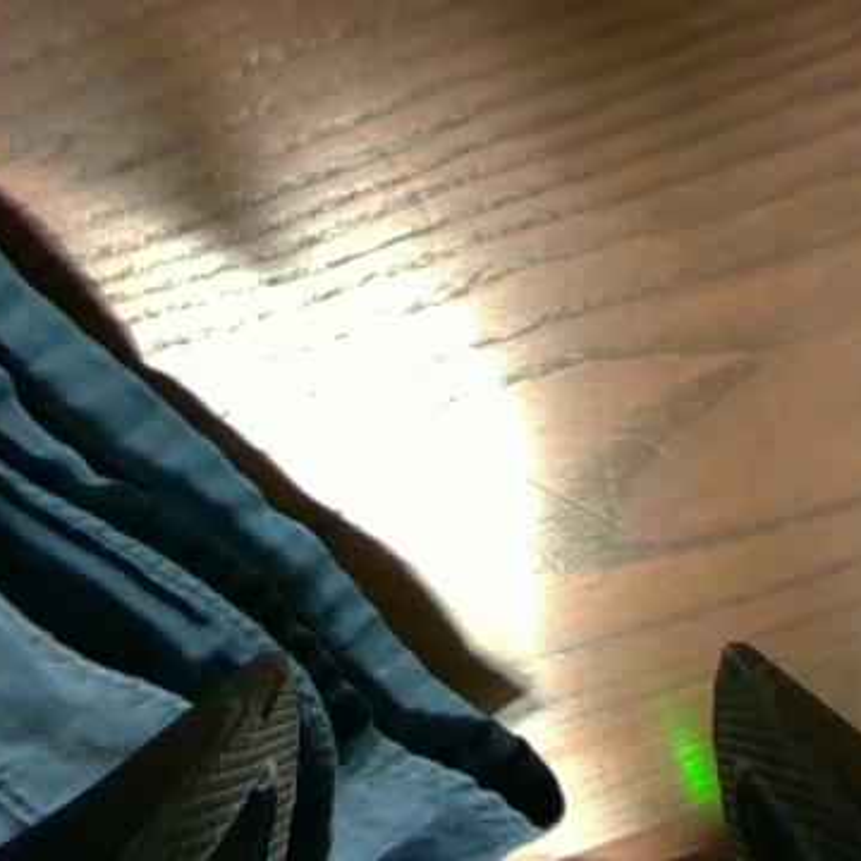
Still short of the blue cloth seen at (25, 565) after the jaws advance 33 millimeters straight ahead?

yep

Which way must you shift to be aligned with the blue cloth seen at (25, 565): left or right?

left

